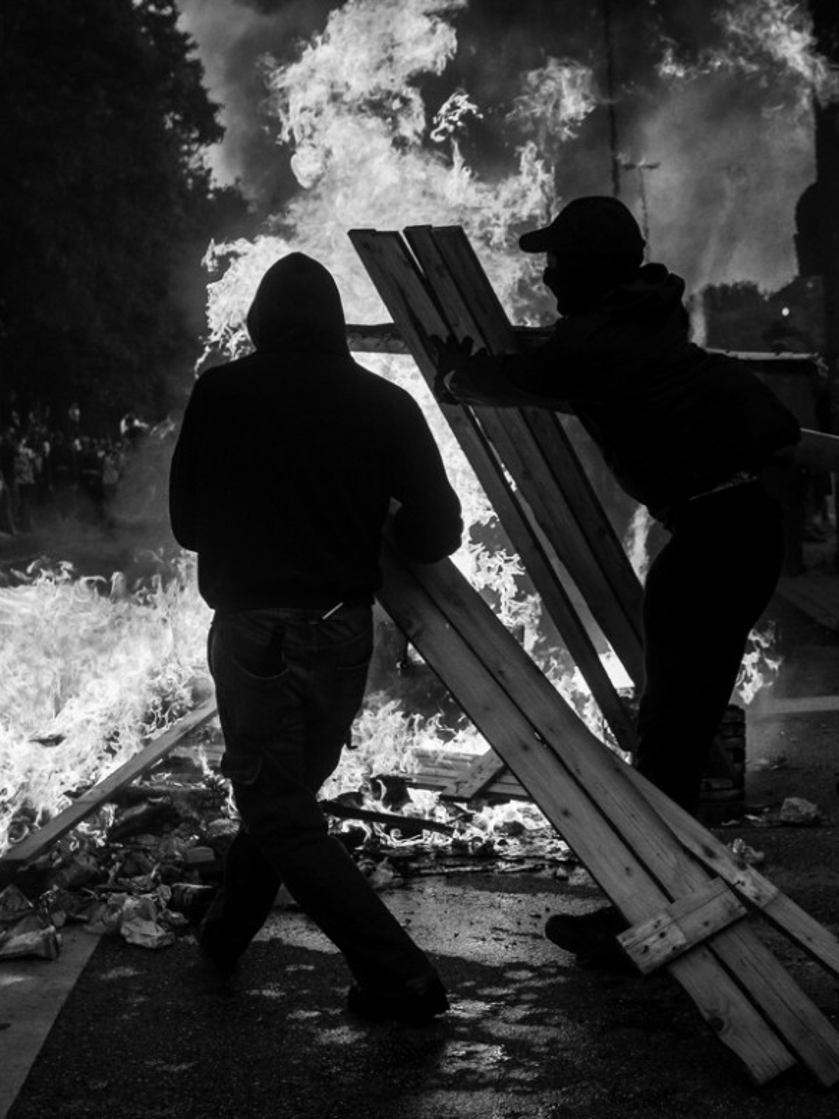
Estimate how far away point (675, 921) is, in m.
3.68
